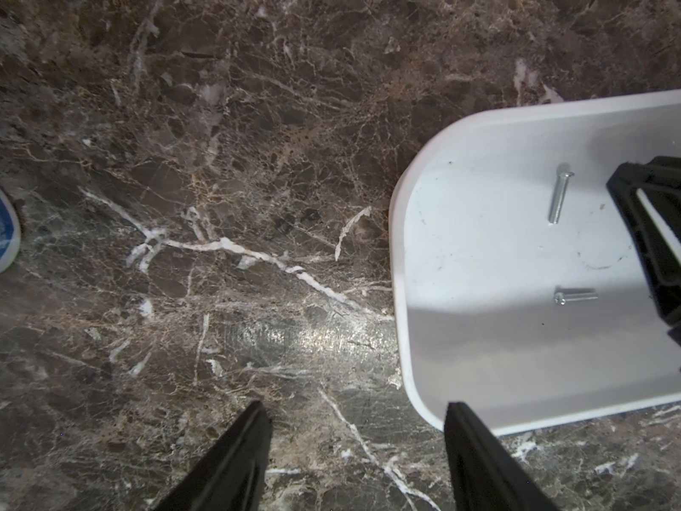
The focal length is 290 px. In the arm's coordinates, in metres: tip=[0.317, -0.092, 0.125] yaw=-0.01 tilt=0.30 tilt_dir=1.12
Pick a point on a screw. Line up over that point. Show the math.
Screw: at (561, 297)
Where the gripper would land: (338, 299)
Error right in the image: about 0.165 m
Error up in the image: about -0.003 m
Image right, in the arm's axes = (cos(yaw), sin(yaw)) = (cos(-0.01), sin(-0.01)) = (1.000, -0.010)
Image up, in the arm's axes = (-sin(yaw), cos(yaw)) = (0.010, 1.000)
Move = error right * image right + error up * image up = 0.165 * (1.000, -0.010) + (-0.003) * (0.010, 1.000) = (0.165, -0.005) m
New position = tip + move = (0.317, -0.092) + (0.165, -0.005) = (0.482, -0.097) m
Distance to move = sqrt(0.165^2 + (-0.005)^2) = 0.165 m
Lined up already (within 0.02 m)? 0.165 >= 0.02, so no
